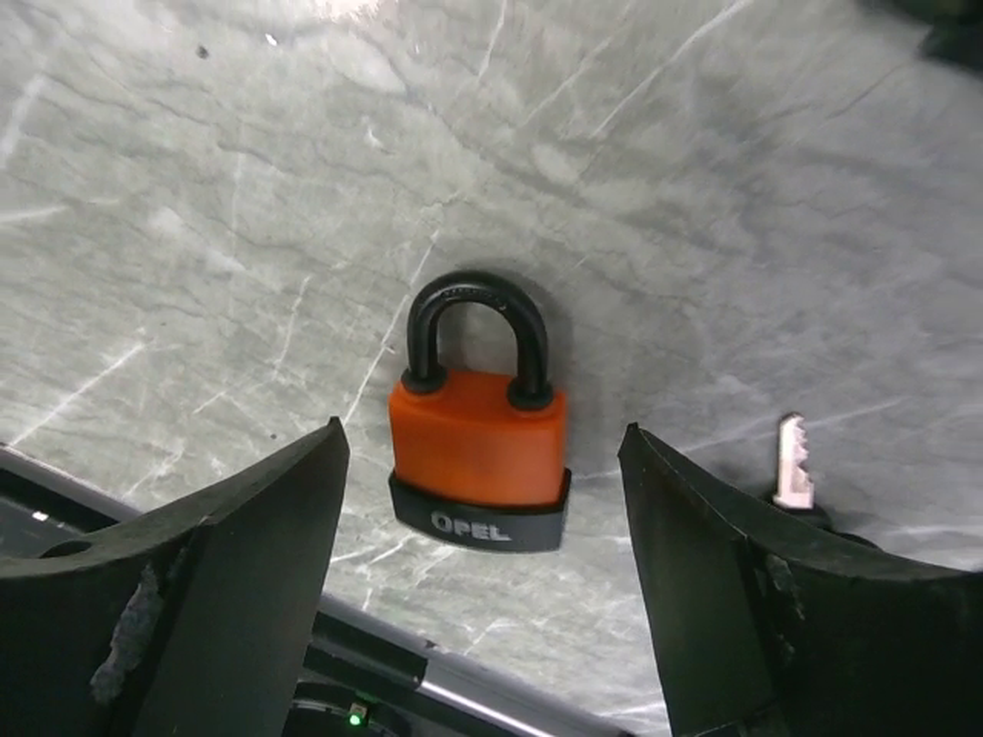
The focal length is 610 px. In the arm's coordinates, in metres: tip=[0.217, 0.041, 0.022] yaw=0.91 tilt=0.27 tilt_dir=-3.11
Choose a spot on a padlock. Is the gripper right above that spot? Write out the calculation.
Padlock: at (479, 479)
Going straight down, the gripper lands at: (480, 440)
Error right in the picture: about 0.002 m
Error up in the picture: about -0.002 m
Picture right, in the arm's axes = (cos(yaw), sin(yaw)) = (cos(0.91), sin(0.91)) = (0.614, 0.790)
Picture up, in the arm's axes = (-sin(yaw), cos(yaw)) = (-0.790, 0.614)
Move = error right * picture right + error up * picture up = 0.002 * (0.614, 0.790) + (-0.002) * (-0.790, 0.614) = (0.003, 0.000) m
Target = tip + move = (0.217, 0.041) + (0.003, 0.000) = (0.220, 0.041) m
Length of the move = sqrt(0.003^2 + 0.000^2) = 0.003 m
Lined up (within 0.02 m)? 0.003 < 0.02, so yes
